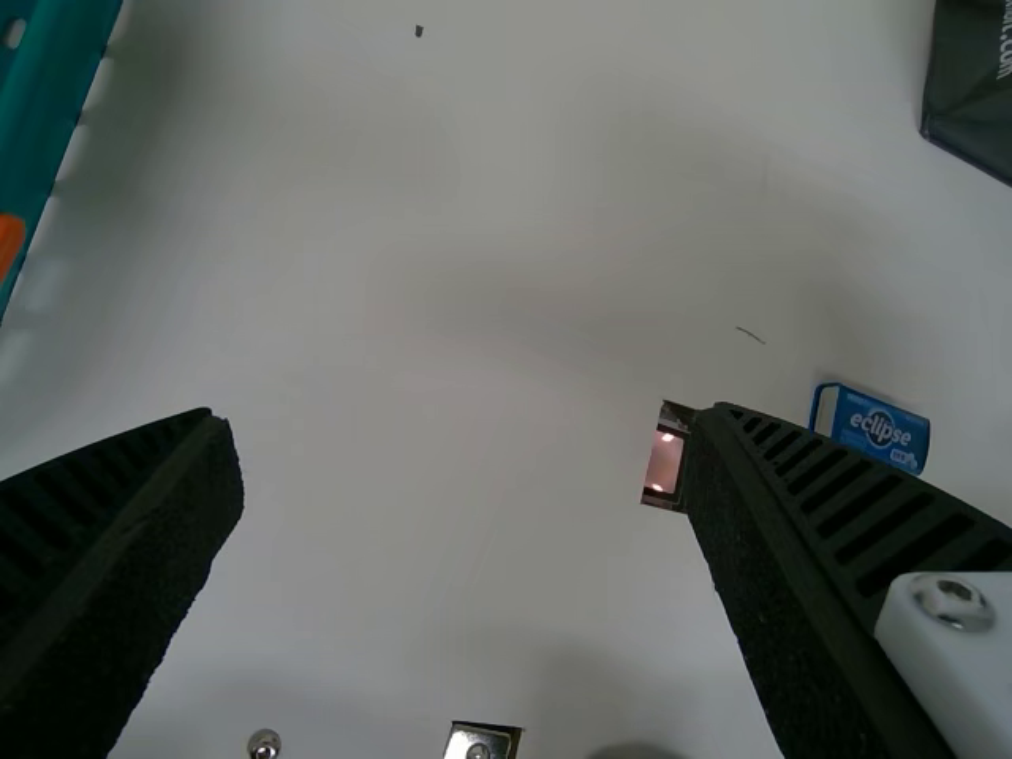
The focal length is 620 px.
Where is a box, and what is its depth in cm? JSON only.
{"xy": [884, 432], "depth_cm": 37.5}
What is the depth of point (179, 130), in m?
0.280
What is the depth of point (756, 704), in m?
0.353
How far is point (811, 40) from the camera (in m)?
0.416
